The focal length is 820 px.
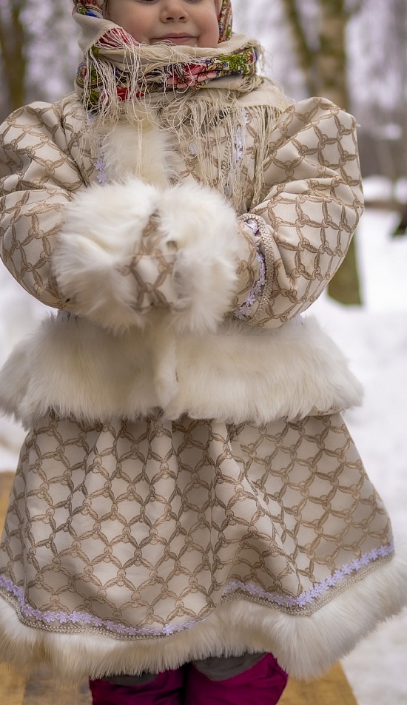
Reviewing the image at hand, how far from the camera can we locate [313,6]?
11877mm

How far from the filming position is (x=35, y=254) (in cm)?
122

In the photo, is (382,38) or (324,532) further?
(382,38)

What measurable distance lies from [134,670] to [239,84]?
97 cm

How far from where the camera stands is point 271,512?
4.40ft

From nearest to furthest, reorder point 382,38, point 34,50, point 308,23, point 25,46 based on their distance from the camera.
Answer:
point 25,46 → point 34,50 → point 308,23 → point 382,38

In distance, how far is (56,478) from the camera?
4.43 ft

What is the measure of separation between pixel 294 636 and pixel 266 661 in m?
0.22

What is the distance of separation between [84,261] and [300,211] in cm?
35

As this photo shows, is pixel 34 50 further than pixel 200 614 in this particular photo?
Yes

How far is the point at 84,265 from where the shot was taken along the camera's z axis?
1.10 metres

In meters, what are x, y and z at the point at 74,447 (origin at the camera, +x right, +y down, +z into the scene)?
(-0.21, 0.16, 1.36)

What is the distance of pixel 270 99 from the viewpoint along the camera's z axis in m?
1.41

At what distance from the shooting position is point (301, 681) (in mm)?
1863

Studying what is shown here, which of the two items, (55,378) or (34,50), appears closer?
(55,378)

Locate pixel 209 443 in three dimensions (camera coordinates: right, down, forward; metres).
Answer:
(0.01, 0.14, 1.31)

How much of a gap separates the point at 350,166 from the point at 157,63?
1.16ft

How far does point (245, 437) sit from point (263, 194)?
406 millimetres

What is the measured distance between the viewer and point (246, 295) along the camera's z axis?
3.95 ft

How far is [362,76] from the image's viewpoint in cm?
1833

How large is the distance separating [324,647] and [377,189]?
18.7 m

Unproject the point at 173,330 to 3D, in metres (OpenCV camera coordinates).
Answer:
(-0.04, -0.03, 1.21)

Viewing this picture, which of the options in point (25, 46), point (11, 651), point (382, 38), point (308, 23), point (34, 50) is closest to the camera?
point (11, 651)
